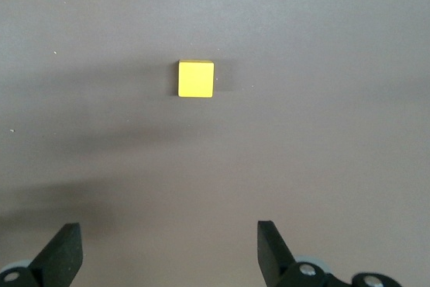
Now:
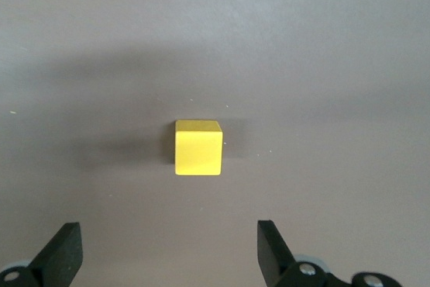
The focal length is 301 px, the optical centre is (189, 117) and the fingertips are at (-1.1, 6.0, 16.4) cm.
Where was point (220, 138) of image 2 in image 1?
[211, 68]
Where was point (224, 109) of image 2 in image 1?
[216, 52]
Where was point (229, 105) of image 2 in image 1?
[220, 48]
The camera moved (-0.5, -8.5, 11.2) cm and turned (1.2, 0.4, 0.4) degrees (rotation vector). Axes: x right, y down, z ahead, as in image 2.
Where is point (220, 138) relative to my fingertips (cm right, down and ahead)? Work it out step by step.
Same point in image 1: (211, 68)
Lens distortion: small
Corrected for the turn = (211, 68) rotated by (-1.2, -0.4, -0.4) degrees = (209, 74)
Disparity in y = 74 - 138 = -64 px
Pixels from centre = 74 - 117 = -43 px
Depth = (focal length × move down - pixels from centre × move ahead) / disparity = (301 × (-8.5) - (-43) × 11.2) / (-64) = (-2558.5 - (-481.6)) / (-64) = -2076.9 / (-64) = 32.5 cm
Right of the camera = (x - centre x) × depth / focal length = (220 - 189) × 32.5 / 301 = 3.3 cm
Down from the camera = (y - centre y) × depth / focal length = (138 - 117) × 32.5 / 301 = 2.3 cm
From the fingertips = (right, down, depth) - fingertips = (3.3, 2.3, 32.5) - (-1.1, 6.0, 16.4) = (4.4, -3.7, 16.1) cm
Would closing now pinch that exact spot? no
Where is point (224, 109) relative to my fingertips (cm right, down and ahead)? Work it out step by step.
Same point in image 1: (216, 52)
Lens distortion: small
Corrected for the turn = (216, 52) rotated by (-1.2, -0.4, -0.4) degrees = (213, 58)
Disparity in y = 58 - 109 = -51 px
Pixels from centre = 58 - 117 = -59 px
Depth = (focal length × move down - pixels from centre × move ahead) / disparity = (301 × (-8.5) - (-59) × 11.2) / (-51) = (-2558.5 - (-660.8)) / (-51) = -1897.7 / (-51) = 37.2 cm
Right of the camera = (x - centre x) × depth / focal length = (224 - 189) × 37.2 / 301 = 4.3 cm
Down from the camera = (y - centre y) × depth / focal length = (109 - 117) × 37.2 / 301 = -1.0 cm
From the fingertips = (right, down, depth) - fingertips = (4.3, -1.0, 37.2) - (-1.1, 6.0, 16.4) = (5.4, -7.0, 20.8) cm
Would closing now pinch that exact spot? no
